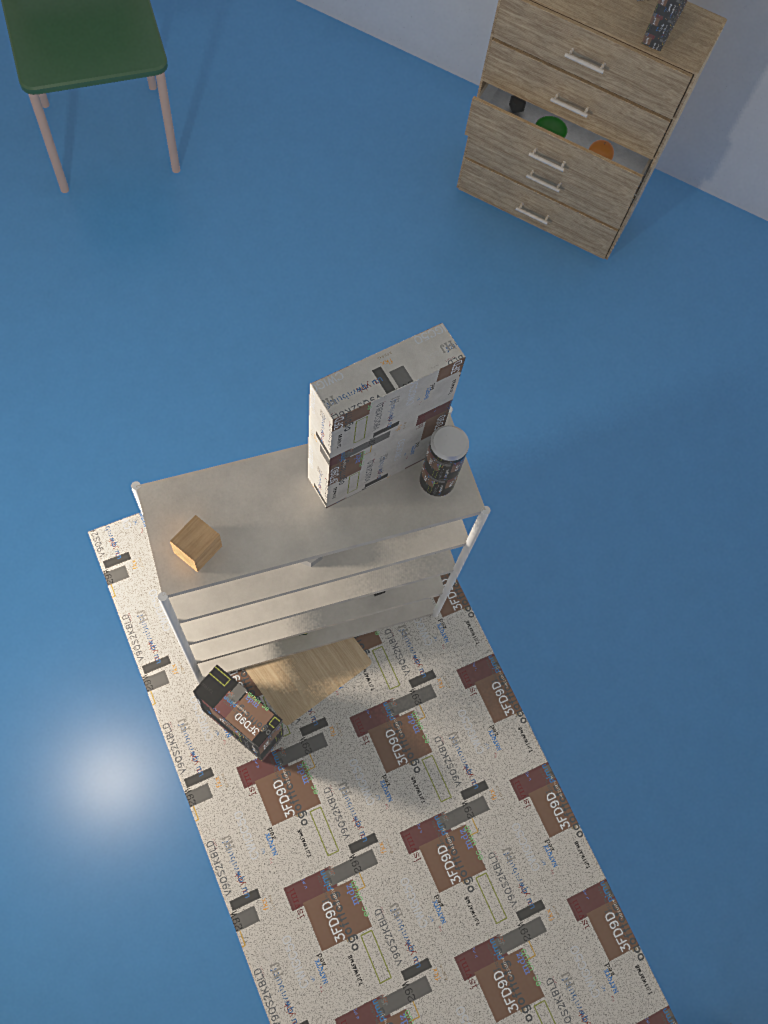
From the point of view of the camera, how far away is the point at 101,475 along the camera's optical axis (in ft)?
9.495

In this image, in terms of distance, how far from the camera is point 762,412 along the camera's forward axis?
3168mm

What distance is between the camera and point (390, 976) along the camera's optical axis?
1683mm

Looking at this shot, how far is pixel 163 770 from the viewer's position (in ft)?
8.518

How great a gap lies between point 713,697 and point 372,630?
136.6cm

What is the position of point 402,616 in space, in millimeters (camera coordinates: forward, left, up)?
(1911, -37, -207)

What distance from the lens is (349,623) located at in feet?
6.224

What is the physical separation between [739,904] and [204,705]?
1.709 meters

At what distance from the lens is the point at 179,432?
2.967 metres

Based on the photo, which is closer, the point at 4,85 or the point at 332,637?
the point at 332,637

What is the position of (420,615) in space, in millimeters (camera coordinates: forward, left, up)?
(1915, -73, -206)

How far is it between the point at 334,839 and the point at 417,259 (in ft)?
6.941

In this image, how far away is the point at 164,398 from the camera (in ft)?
9.862

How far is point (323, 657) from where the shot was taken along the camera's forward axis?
188.0 centimetres

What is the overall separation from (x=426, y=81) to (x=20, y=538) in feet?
7.251

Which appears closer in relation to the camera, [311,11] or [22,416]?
[22,416]

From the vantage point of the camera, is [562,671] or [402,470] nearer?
[402,470]
